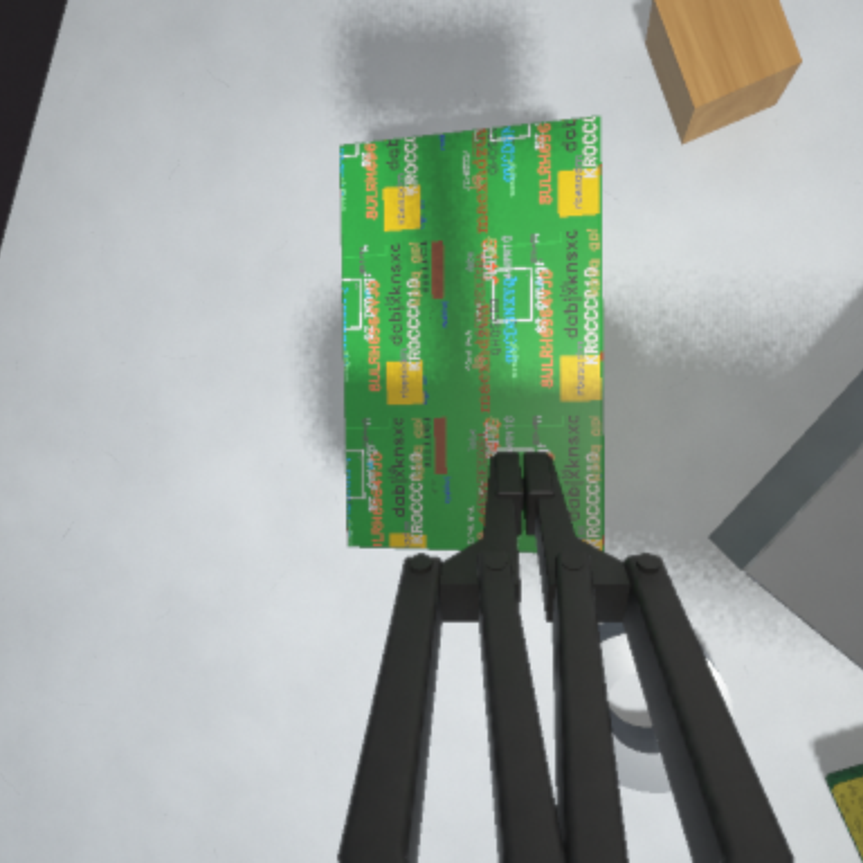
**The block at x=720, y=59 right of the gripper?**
Yes.

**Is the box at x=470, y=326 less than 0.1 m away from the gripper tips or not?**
Yes.

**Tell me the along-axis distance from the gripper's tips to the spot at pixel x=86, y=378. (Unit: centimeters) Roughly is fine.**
Close to 13 cm.

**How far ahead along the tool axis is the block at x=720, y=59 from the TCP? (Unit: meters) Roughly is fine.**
About 0.11 m along the axis.

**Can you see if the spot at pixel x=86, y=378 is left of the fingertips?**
Yes.

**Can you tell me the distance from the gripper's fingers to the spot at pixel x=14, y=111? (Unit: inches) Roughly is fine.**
The fingertips are 15 in from the spot at pixel x=14, y=111.

